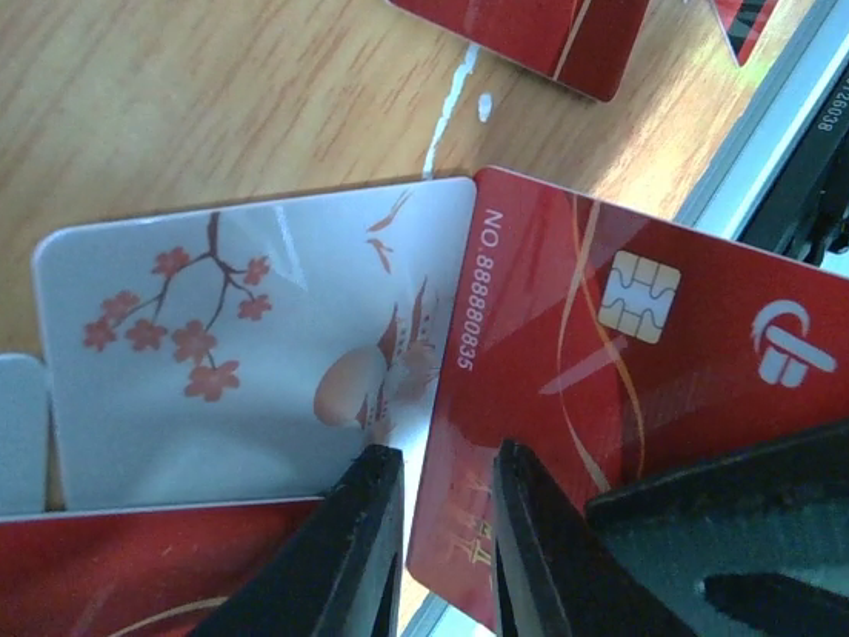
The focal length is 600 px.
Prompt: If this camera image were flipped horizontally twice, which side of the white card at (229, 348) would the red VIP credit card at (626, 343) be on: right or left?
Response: right

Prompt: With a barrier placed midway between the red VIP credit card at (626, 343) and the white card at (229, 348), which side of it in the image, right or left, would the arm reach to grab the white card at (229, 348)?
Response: left

